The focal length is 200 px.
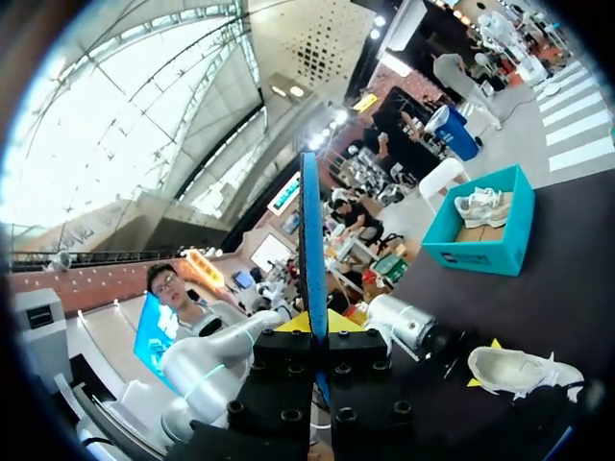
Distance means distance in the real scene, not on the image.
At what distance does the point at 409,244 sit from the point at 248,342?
105.80 inches

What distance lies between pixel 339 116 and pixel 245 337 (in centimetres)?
710.1

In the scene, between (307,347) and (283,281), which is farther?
(283,281)

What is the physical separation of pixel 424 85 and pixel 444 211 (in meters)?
6.99

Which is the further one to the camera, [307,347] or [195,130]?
[195,130]

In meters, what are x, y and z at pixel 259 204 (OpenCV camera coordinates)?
(-2.292, -1.199, 7.293)

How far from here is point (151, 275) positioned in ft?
2.27

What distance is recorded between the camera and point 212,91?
139.98 inches

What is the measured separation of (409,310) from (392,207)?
15.121ft

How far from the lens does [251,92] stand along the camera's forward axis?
470.5 cm

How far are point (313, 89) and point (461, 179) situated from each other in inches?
242.98

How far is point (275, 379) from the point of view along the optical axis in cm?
6.1

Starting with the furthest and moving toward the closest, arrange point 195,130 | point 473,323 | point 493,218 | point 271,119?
1. point 271,119
2. point 195,130
3. point 493,218
4. point 473,323

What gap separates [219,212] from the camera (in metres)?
6.52

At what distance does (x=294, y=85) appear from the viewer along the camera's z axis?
17.086 ft

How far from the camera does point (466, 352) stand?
321 millimetres

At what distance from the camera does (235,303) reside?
14.202ft

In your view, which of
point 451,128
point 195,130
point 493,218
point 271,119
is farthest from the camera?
point 271,119

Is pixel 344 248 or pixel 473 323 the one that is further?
pixel 344 248

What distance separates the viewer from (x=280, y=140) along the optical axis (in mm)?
6130

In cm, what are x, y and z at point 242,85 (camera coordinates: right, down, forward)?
(-221.3, -423.4, 423.2)

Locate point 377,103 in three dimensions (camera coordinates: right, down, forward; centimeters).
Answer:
(186.6, -443.3, 552.4)

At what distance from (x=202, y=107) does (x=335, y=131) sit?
443.1 centimetres
